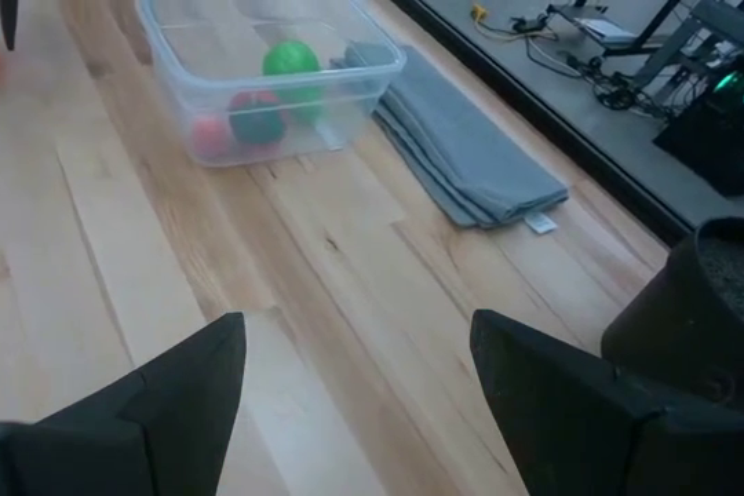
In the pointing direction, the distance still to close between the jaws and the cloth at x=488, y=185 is 10.8in.
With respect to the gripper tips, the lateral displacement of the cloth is 5.2in to the right.
